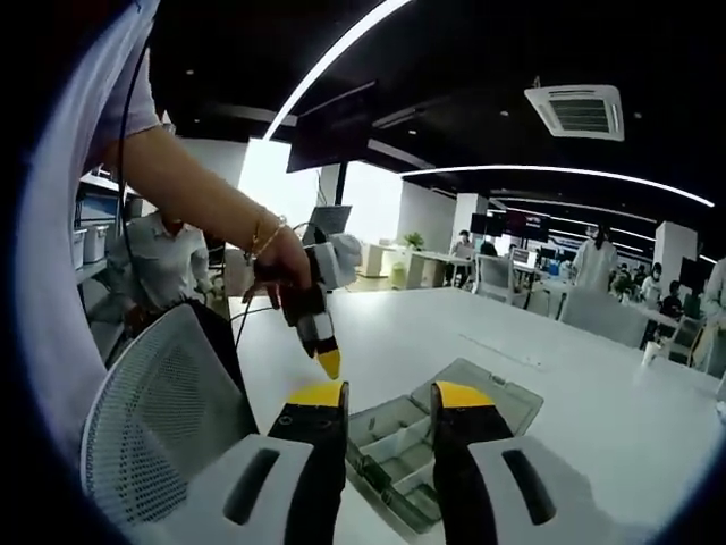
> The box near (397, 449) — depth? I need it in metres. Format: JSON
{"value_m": 0.229}
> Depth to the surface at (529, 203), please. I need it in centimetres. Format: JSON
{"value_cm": 501.5}
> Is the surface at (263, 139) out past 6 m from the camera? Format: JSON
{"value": false}
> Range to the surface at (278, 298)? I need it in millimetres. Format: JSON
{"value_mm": 347}
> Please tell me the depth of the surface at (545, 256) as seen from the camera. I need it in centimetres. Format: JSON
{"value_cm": 486.4}
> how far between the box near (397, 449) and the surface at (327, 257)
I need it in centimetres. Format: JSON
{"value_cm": 26.0}
